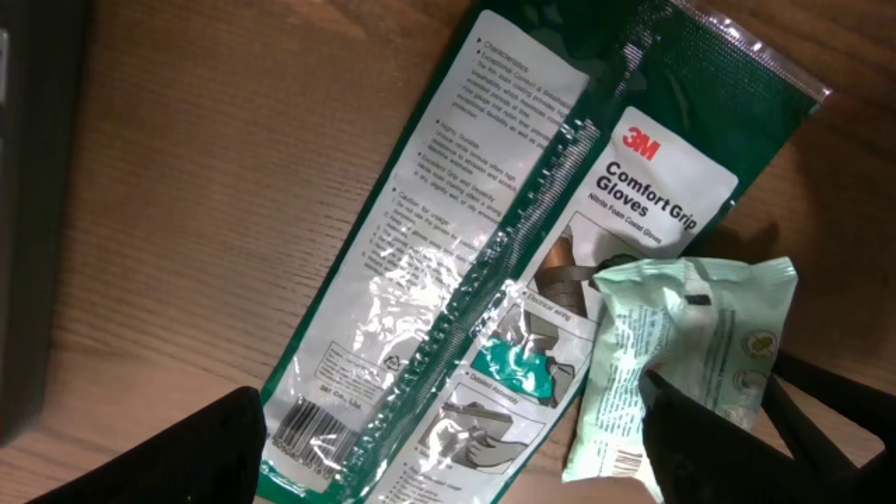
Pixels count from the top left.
Q1. Report x, y, z in millimetres for the package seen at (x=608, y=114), relative to the camera, with axes x forward, y left, z up.
A1. (184, -64, 56)

Q2. xyz of the barcode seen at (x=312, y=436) relative to the camera, in millimetres, axes x forward, y left, z up.
A2. (240, 74, -97)

